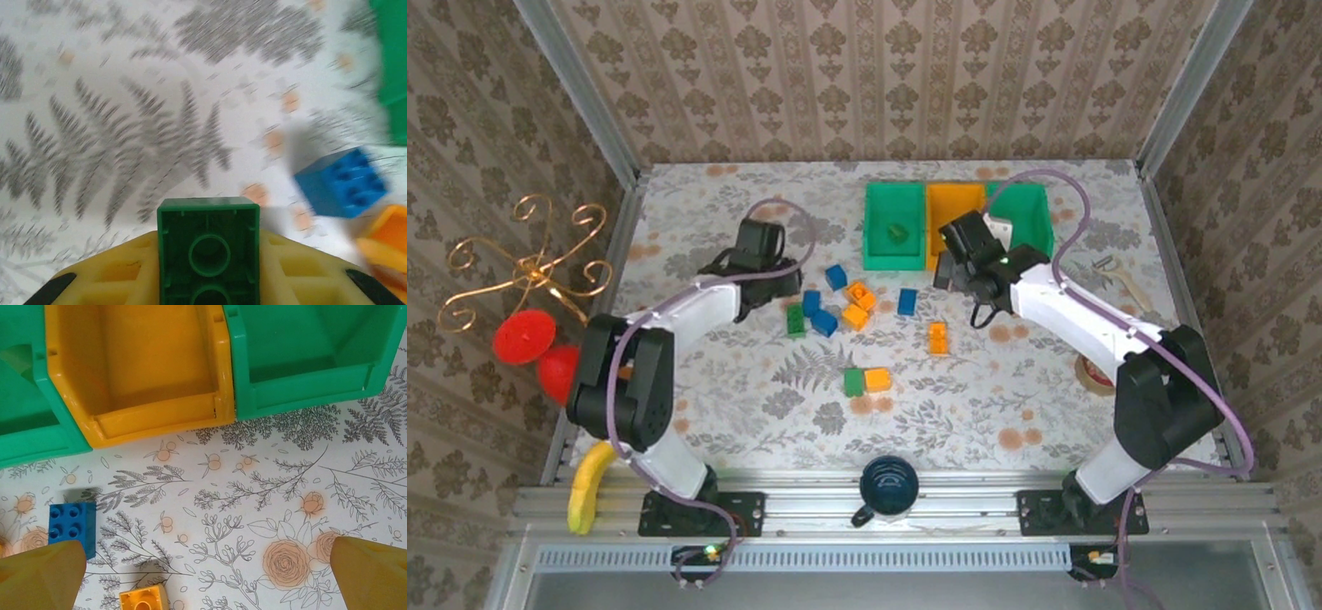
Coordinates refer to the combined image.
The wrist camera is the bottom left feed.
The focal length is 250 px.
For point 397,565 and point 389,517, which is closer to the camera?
point 397,565

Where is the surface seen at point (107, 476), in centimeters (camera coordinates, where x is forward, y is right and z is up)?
(22.9, -9.1, -1.8)

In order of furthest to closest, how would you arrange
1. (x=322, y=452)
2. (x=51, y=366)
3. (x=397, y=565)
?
1. (x=322, y=452)
2. (x=51, y=366)
3. (x=397, y=565)

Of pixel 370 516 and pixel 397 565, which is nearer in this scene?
pixel 397 565

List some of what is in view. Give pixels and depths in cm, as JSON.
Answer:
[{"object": "orange brick", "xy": [143, 600], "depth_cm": 19.0}, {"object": "blue brick", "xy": [72, 524], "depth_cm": 20.3}]

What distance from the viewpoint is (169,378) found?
0.239 meters

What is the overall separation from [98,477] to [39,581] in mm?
169

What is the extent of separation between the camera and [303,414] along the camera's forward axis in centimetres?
23.1

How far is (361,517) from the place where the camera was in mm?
212

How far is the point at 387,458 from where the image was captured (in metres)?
0.220

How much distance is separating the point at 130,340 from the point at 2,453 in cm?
15.3

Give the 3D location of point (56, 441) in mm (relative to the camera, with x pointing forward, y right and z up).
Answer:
(197, -119, 13)

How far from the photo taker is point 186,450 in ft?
0.756

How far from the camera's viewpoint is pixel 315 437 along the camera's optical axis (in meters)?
0.227

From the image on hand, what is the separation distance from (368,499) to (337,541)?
0.510 feet

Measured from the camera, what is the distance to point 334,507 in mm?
215

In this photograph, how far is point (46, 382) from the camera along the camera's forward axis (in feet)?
0.539
